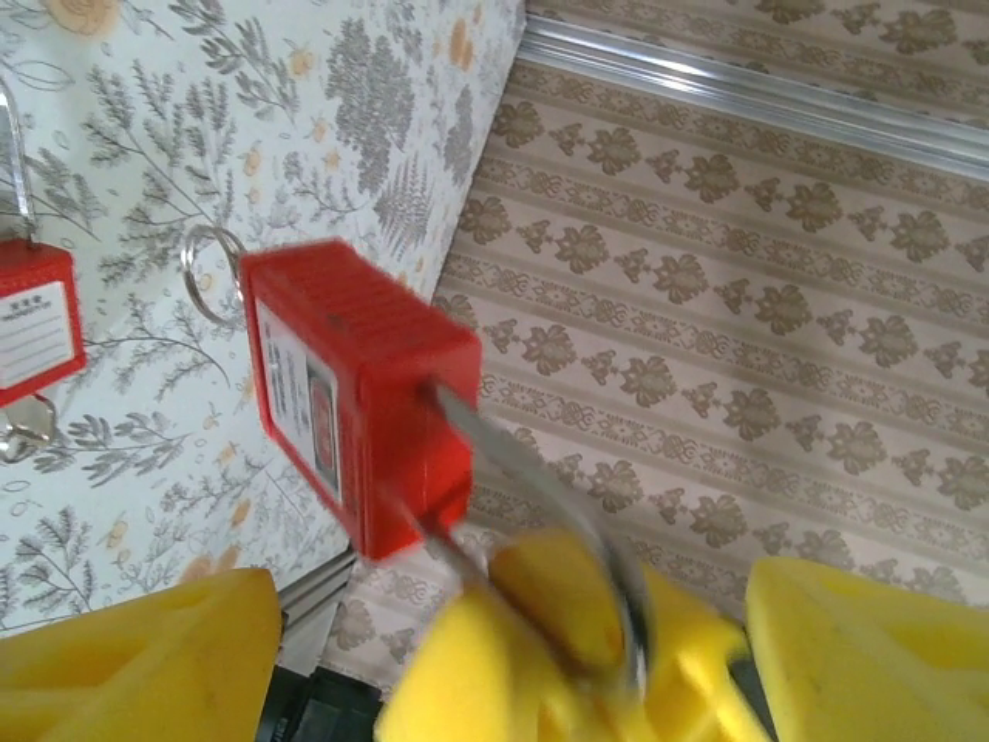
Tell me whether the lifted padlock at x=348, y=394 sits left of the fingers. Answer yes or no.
yes

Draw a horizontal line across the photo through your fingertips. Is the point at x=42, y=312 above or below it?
above

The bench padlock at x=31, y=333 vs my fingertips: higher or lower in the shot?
higher

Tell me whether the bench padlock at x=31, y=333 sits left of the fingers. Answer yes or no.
yes

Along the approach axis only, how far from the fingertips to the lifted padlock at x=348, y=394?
roughly 0.4 inches

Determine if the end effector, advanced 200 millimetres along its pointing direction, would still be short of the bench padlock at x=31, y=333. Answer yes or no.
no

